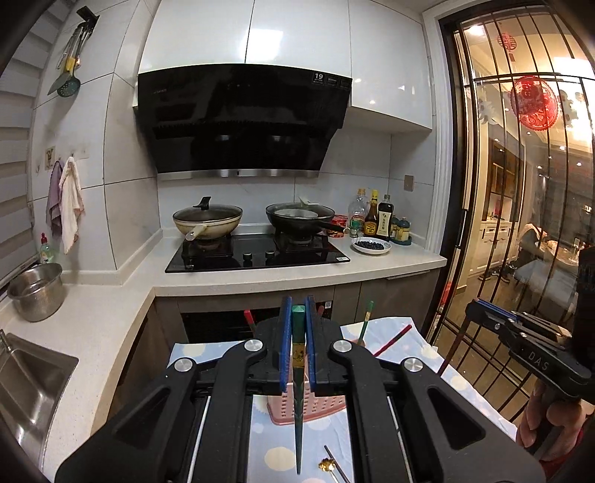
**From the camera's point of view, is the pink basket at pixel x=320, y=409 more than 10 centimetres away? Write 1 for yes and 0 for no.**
1

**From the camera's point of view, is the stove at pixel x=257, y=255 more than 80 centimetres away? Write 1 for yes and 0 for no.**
1

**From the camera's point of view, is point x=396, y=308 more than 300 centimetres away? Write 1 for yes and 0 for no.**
0

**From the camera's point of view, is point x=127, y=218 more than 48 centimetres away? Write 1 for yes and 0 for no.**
1

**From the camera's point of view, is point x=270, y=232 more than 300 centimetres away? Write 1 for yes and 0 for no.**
0

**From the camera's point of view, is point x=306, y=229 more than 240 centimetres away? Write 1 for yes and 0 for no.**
0

